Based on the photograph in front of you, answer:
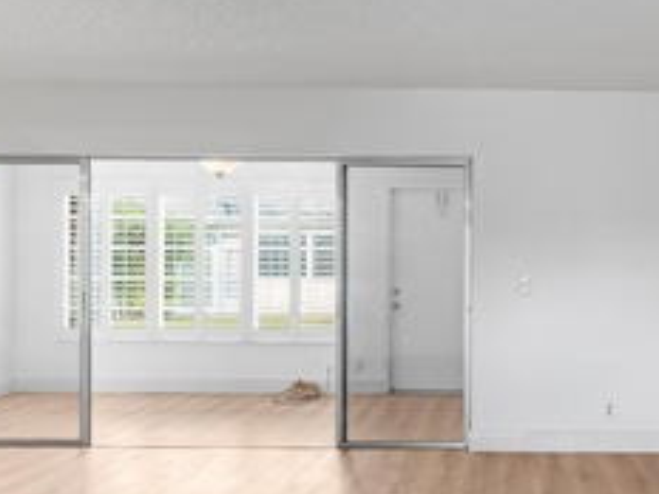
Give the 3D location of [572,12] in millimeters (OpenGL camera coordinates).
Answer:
(1206, 1168, -4393)

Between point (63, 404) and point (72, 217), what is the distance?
153 centimetres

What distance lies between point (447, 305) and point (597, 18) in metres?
2.85

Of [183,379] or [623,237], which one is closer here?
[623,237]

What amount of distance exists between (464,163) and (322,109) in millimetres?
1101

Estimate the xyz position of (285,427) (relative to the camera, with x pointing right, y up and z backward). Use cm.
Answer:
(-32, -148, -771)

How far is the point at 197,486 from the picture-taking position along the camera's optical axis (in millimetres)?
5833

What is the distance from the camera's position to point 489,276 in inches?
258

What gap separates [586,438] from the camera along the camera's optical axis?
20.9 ft

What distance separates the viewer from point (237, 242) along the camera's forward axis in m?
9.48

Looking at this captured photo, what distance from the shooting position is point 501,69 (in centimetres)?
583

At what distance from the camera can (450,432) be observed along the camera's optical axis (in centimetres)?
659

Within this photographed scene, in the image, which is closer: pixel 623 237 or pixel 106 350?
pixel 623 237

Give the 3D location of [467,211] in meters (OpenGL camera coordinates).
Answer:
(1.02, 0.26, -6.62)

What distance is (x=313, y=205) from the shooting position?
30.3ft

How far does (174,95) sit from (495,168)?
2.39 metres

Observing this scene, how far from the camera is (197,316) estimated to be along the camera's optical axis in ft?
31.4

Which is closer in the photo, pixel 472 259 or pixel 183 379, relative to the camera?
pixel 472 259

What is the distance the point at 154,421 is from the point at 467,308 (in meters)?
3.03

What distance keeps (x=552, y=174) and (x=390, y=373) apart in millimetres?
1897

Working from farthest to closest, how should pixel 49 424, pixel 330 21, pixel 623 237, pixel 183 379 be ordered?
pixel 183 379 > pixel 49 424 > pixel 623 237 > pixel 330 21

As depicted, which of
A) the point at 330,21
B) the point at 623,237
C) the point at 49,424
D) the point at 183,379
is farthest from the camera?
the point at 183,379

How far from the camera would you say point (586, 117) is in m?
6.41
